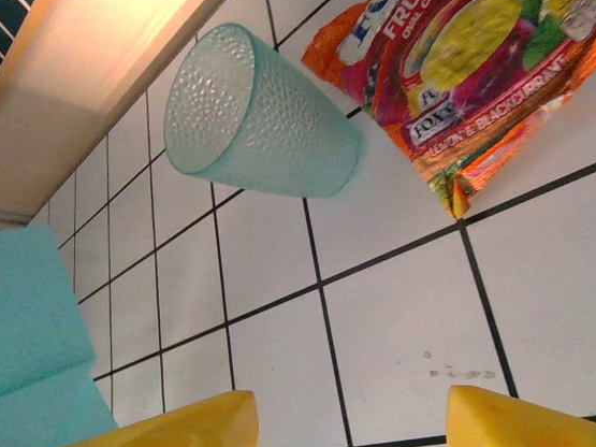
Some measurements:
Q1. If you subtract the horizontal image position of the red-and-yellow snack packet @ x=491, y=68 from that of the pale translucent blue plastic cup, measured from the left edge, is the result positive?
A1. no

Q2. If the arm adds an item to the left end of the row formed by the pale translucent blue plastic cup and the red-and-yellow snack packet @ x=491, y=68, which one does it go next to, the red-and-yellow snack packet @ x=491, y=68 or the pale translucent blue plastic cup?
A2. the pale translucent blue plastic cup

